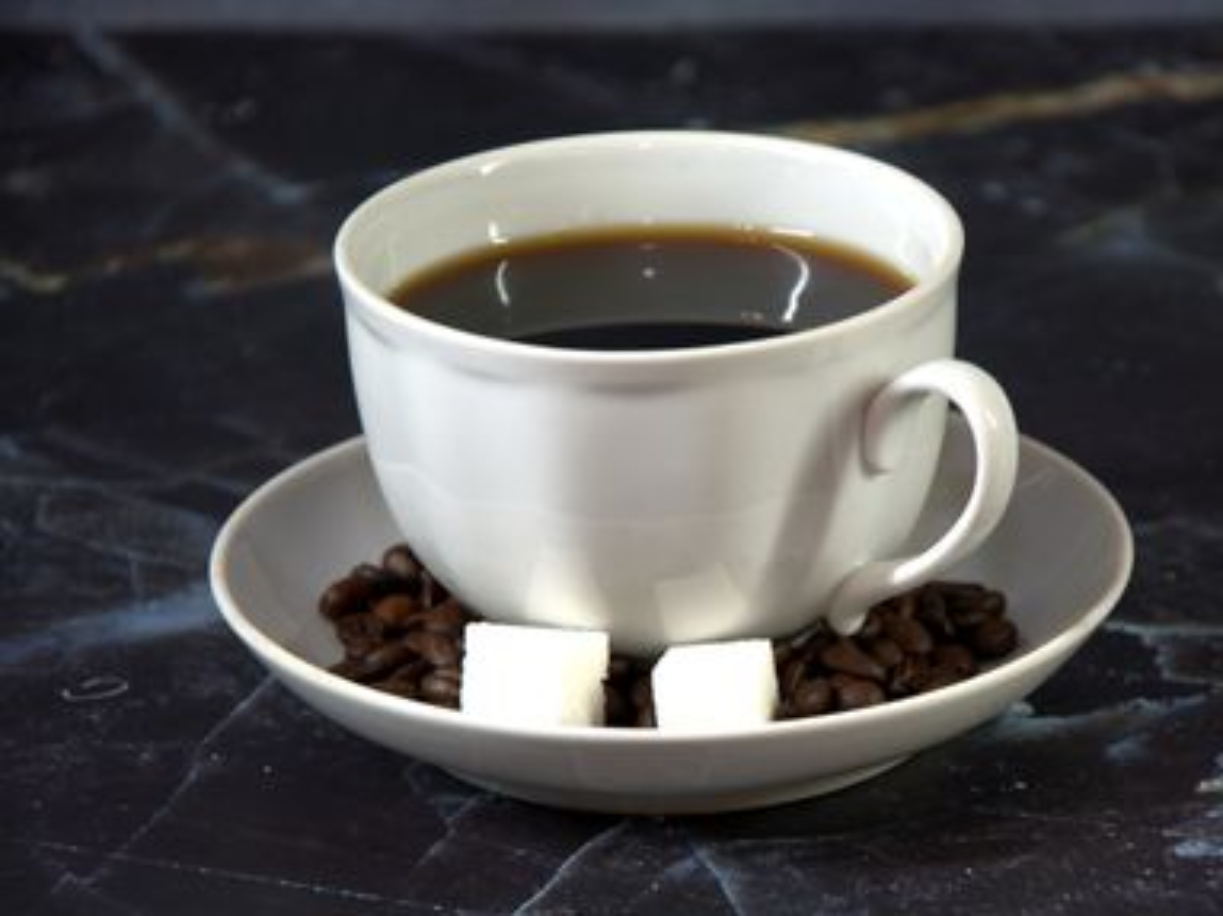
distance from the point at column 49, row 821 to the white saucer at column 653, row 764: 105 millimeters.
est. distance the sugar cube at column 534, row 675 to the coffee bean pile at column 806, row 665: 48 millimeters.
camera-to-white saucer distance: 695 millimeters.
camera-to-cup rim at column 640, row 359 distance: 701 millimeters.
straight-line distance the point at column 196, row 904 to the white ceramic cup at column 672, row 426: 101 millimeters.
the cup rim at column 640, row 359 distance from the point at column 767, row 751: 61 millimeters.
